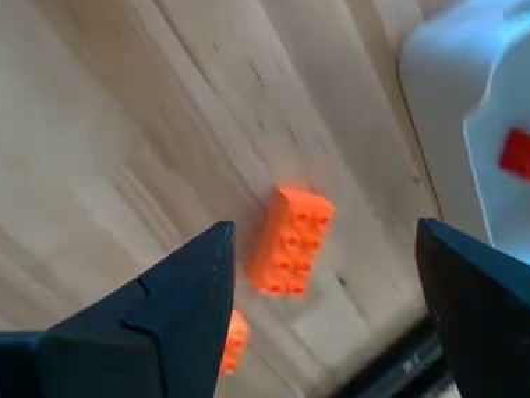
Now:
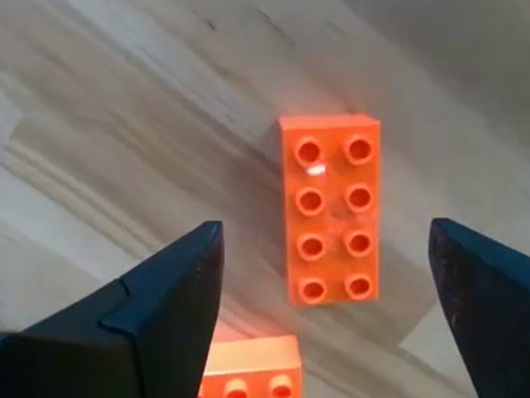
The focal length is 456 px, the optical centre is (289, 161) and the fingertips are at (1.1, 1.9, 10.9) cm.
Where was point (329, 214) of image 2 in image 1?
[297, 250]
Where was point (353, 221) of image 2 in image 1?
[307, 256]
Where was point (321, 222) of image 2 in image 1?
[292, 253]
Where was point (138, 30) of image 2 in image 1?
[222, 119]
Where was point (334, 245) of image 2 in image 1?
[293, 266]
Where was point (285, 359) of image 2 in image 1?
[240, 325]
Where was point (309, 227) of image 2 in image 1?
[285, 255]
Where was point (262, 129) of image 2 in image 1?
[268, 190]
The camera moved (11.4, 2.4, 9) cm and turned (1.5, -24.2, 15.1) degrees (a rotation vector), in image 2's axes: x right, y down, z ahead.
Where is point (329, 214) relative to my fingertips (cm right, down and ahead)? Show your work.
Match in image 1: (297, 250)
Lens distortion: small
Without the rotation = (297, 250) rotated by (-1.5, 24.2, -15.1) degrees = (531, 240)
Parallax in x = 531 − 329 = 202 px
Pixels from centre = 531 − 289 = 242 px
Depth = (focal length × move right − pixels from centre × move ahead) / parallax = (456 × 11.4 − 242 × 9) / 202 = (5198.4 − 2178) / 202 = 3020.4 / 202 = 15.0 cm
Right of the camera = (x − centre x) × depth / focal length = (329 − 289) × 15.0 / 456 = 1.3 cm
Down from the camera = (y − centre y) × depth / focal length = (214 − 161) × 15.0 / 456 = 1.7 cm
Offset = (right, down, depth) − fingertips = (1.3, 1.7, 15.0) − (1.1, 1.9, 10.9) = (0.2, -0.2, 4.1) cm
Is that point where the fingertips would close? no
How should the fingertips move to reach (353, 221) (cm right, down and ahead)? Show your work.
Match in image 1: (307, 256)
Lens distortion: small
Without the rotation = (307, 256) rotated by (-1.5, 24.2, -15.1) degrees = (545, 245)
Parallax in x = 545 − 353 = 192 px
Pixels from centre = 545 − 289 = 256 px
Depth = (focal length × move right − pixels from centre × move ahead) / parallax = (456 × 11.4 − 256 × 9) / 192 = (5198.4 − 2304) / 192 = 2894.4 / 192 = 15.1 cm
Right of the camera = (x − centre x) × depth / focal length = (353 − 289) × 15.1 / 456 = 2.1 cm
Down from the camera = (y − centre y) × depth / focal length = (221 − 161) × 15.1 / 456 = 2.0 cm
Offset = (right, down, depth) − fingertips = (2.1, 2.0, 15.1) − (1.1, 1.9, 10.9) = (1.0, 0.1, 4.2) cm
Is that point where the fingertips would close? no
